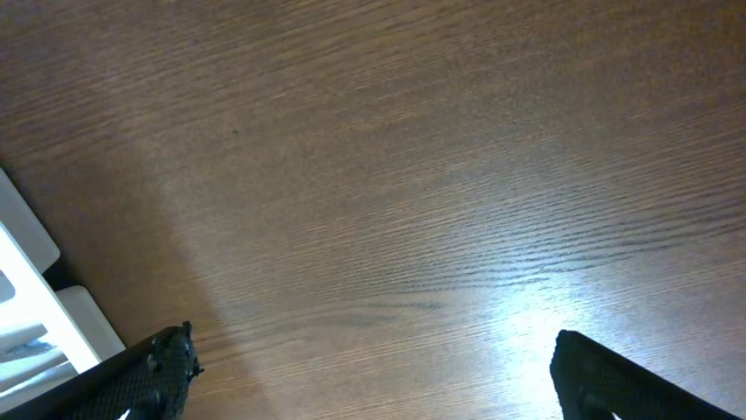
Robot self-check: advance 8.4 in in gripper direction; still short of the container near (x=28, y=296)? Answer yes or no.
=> no
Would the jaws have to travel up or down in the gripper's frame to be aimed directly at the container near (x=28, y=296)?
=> down
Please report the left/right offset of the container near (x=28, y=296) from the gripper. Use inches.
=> 7.8 in left
